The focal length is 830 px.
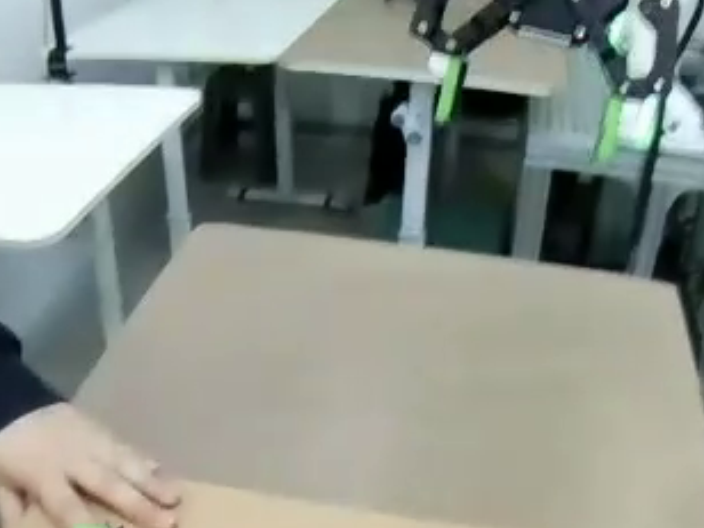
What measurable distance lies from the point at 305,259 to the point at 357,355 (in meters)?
0.19

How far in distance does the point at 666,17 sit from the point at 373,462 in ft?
1.41

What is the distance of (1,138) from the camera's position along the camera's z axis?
4.344 feet

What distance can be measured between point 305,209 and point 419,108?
121.3 cm

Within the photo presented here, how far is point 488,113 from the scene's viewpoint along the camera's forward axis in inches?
113.80

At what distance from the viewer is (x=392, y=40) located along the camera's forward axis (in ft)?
5.94

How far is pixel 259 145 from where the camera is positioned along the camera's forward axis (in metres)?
3.06

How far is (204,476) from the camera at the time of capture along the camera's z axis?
0.66 metres

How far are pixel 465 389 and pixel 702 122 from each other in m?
1.33

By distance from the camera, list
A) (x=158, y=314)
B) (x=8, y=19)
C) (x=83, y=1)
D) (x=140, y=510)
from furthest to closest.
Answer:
(x=83, y=1) > (x=8, y=19) > (x=158, y=314) > (x=140, y=510)

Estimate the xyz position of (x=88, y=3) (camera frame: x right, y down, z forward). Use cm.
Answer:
(-77.3, -79.4, 231.7)

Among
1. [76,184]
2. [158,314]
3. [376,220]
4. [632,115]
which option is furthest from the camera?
[376,220]

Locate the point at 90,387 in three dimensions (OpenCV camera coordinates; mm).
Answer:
(-250, 116, 759)

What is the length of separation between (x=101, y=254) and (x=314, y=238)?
49.8cm

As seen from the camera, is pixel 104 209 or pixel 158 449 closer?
pixel 158 449

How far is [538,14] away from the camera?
0.44m

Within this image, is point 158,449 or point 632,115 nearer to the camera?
point 158,449

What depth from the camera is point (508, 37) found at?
1.88 m

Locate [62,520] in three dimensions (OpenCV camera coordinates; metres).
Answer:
(-0.178, 0.156, 0.472)

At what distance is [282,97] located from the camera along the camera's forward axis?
8.792 feet

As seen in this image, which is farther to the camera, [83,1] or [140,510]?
[83,1]

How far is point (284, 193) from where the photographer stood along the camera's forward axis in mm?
2884

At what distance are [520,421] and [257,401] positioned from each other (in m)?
0.24
